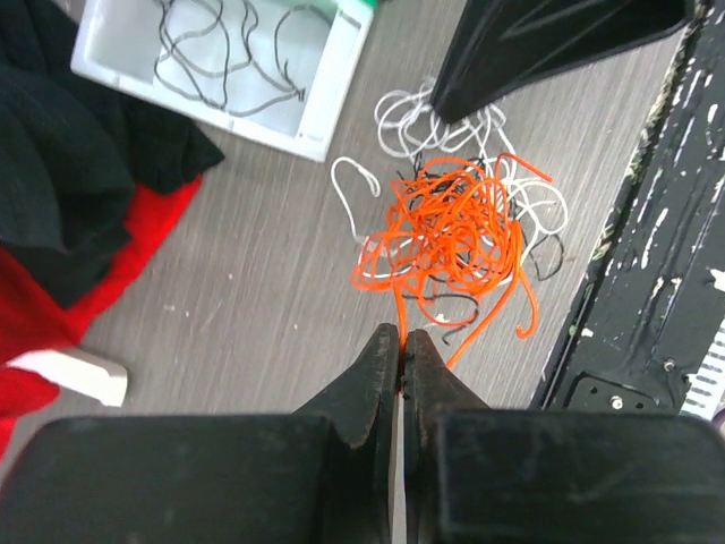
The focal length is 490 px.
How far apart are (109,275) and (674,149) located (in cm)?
48.7

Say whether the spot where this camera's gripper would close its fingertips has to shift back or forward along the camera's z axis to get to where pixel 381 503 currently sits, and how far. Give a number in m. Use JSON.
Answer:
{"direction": "back", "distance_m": 0.081}

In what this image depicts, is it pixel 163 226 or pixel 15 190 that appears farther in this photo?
pixel 163 226

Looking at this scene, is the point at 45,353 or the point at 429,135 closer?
the point at 429,135

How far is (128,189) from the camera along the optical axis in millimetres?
250

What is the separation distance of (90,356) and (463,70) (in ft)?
1.497

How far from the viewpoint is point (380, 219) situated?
0.416 m

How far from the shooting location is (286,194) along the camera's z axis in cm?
42.9

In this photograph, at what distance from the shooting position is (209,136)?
0.435 meters

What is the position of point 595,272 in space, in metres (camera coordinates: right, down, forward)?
(0.193, 0.000, 0.389)

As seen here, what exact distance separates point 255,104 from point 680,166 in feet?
1.144

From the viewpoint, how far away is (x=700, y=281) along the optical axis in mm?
370

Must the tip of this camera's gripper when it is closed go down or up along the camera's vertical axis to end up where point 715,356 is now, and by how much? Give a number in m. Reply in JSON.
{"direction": "down", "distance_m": 0.051}

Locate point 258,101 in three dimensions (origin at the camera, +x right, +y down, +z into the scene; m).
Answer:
(-0.085, -0.142, 0.418)

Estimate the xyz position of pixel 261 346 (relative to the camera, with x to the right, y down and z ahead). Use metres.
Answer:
(-0.091, 0.067, 0.453)

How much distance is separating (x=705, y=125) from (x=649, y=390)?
0.218 metres

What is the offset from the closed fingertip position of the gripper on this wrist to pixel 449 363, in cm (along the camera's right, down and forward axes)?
(6.5, 6.0, 27.2)

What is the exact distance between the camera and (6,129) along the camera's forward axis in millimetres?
180

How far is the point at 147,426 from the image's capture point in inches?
1.40

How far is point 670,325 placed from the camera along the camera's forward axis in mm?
379

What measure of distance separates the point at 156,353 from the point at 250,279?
0.119 metres

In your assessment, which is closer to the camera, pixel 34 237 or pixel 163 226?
pixel 34 237

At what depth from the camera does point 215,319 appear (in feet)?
1.502

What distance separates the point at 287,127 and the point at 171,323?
8.20 inches

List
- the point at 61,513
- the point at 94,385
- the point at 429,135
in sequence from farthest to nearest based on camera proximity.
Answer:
1. the point at 94,385
2. the point at 429,135
3. the point at 61,513

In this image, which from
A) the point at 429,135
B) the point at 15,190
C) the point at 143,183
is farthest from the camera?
the point at 143,183

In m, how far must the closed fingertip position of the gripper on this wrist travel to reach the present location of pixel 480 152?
0.279
